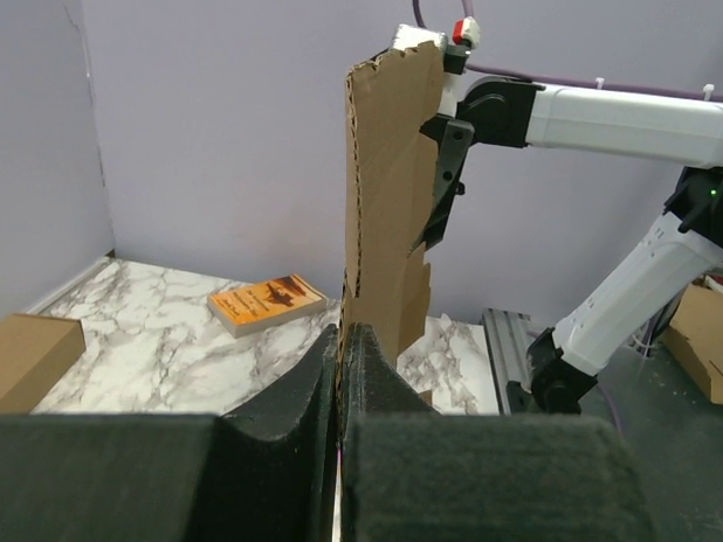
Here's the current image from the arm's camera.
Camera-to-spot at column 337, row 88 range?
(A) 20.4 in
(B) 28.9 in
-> B
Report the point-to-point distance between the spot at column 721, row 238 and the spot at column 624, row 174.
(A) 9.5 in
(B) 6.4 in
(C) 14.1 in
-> C
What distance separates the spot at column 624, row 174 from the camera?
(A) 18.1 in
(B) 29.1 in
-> B
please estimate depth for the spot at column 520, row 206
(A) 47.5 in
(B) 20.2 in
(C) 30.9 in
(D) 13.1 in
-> C
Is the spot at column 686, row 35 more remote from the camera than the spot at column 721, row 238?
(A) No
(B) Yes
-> B
